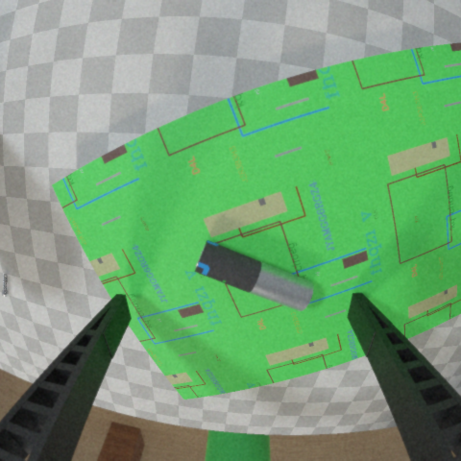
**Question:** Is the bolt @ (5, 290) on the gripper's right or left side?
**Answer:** Pretty sure it's left.

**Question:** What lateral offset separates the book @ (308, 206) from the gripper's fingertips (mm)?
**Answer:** For the book @ (308, 206): 29 mm right.

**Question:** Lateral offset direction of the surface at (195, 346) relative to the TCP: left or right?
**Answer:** Confirmed: left.

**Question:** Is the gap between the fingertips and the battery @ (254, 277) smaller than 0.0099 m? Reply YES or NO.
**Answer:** NO

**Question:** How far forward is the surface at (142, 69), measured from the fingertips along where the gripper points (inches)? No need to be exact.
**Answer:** Around 1 in to go.

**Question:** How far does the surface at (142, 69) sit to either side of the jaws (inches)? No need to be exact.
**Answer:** Just about 2 in left.

